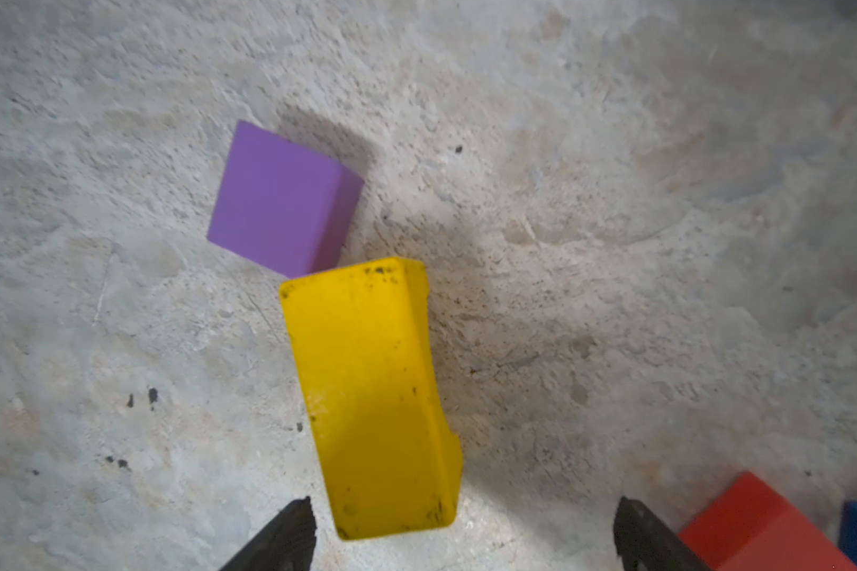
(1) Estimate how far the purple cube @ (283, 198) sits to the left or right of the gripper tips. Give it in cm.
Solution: 4 centimeters to the left
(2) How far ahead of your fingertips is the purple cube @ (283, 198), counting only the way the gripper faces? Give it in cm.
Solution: 3 centimeters
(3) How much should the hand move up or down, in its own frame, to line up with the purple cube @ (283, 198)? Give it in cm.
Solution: 7 centimeters up
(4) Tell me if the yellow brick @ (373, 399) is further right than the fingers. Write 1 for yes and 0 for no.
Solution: 0
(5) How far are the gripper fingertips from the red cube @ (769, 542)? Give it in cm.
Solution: 8 centimeters
